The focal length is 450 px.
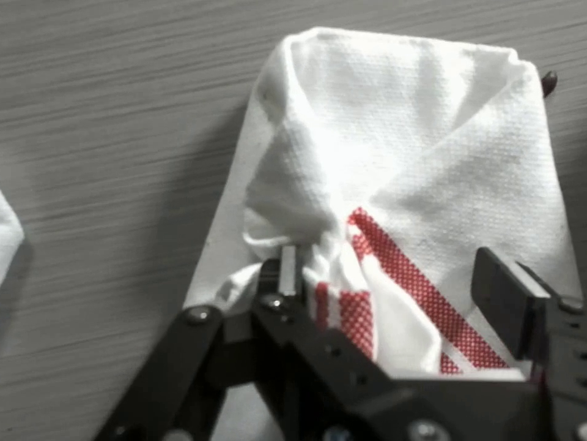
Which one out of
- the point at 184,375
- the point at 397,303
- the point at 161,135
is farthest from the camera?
the point at 161,135

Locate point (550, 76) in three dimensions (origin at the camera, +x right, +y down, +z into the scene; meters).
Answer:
(0.097, -0.054, 0.168)

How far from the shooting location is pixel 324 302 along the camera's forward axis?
0.132m

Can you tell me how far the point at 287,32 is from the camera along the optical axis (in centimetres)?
16.7

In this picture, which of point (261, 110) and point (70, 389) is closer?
point (261, 110)

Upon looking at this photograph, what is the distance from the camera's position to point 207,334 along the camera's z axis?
0.356 feet

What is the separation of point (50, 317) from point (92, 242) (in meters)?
0.037

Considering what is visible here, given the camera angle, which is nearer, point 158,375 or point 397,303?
point 158,375

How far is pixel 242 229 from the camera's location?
0.157m

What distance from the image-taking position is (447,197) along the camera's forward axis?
0.529 ft

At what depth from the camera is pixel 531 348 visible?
129mm

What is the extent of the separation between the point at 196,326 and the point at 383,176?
0.287 ft

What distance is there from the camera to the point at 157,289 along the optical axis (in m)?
0.185

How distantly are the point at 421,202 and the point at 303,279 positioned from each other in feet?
0.178

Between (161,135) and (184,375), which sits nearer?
(184,375)

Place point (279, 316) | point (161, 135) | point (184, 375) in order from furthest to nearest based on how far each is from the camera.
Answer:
point (161, 135) → point (279, 316) → point (184, 375)

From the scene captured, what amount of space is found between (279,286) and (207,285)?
4.0cm

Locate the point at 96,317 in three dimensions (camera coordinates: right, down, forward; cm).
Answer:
(-8.1, 4.0, 18.7)

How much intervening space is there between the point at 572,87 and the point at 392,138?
7.6cm

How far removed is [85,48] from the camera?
0.550 feet

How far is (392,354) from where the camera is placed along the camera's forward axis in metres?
0.141

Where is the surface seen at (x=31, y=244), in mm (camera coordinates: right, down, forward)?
(-104, 9, 181)

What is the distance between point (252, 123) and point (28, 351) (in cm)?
13.5
